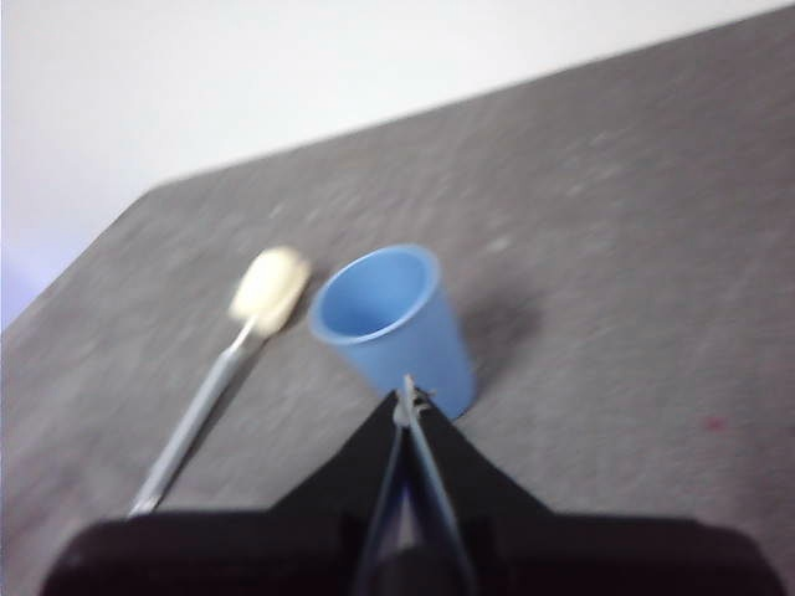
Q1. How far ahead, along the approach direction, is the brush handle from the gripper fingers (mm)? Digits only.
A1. 348

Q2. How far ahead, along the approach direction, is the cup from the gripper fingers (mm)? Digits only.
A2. 256

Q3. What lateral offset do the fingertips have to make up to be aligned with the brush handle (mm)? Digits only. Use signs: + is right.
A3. -160

